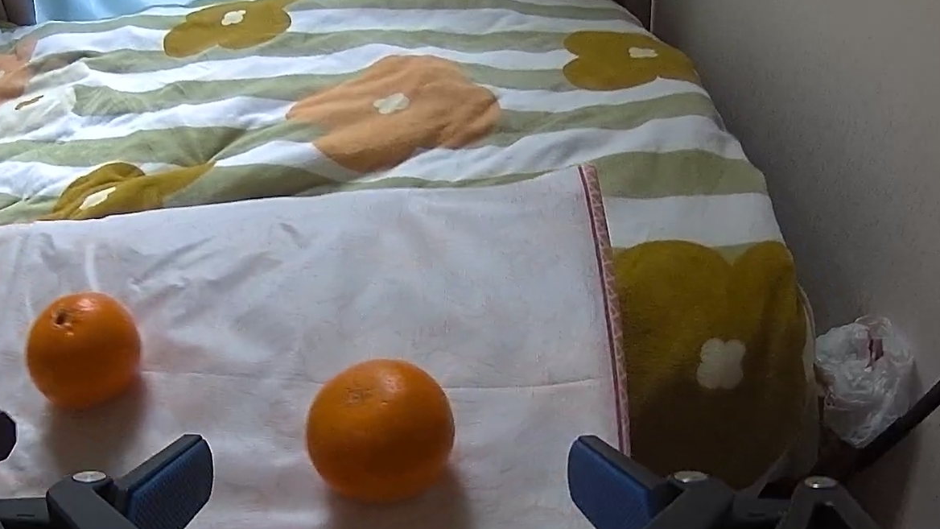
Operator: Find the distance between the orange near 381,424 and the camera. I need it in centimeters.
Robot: I'd estimate 21.4 centimeters.
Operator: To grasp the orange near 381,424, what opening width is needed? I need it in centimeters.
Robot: About 5.7 centimeters.
